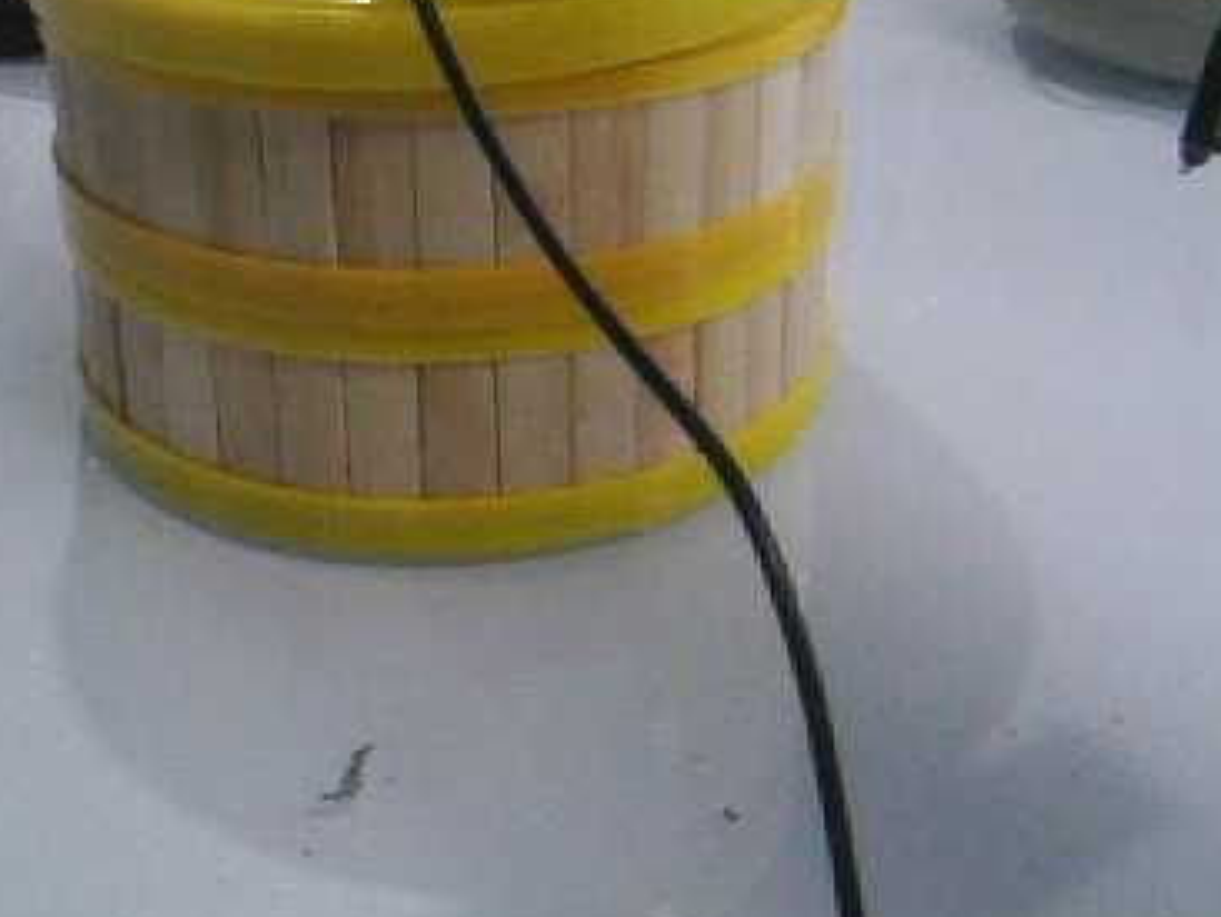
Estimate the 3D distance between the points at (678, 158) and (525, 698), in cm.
12.7
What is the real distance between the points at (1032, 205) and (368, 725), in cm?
36.0
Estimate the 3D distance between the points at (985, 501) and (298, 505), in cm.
17.8
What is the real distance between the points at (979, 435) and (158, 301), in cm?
22.6
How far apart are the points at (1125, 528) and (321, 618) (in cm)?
20.3
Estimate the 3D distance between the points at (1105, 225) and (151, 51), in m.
0.369
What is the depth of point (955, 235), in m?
0.585
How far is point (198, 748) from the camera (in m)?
0.345
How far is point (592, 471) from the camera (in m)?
0.398
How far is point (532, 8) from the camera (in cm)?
34.7
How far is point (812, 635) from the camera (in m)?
0.379
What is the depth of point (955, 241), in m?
0.579
